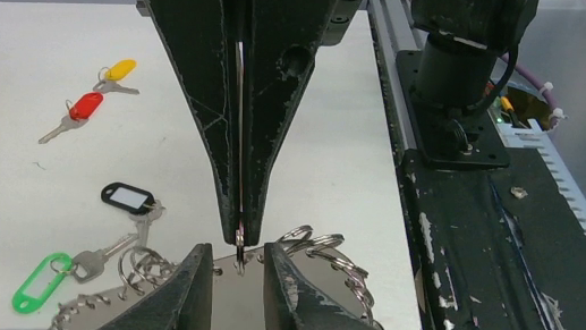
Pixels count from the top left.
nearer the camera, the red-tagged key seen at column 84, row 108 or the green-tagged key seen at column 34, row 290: green-tagged key
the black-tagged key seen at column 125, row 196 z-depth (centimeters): 35
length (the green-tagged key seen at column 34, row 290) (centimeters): 5
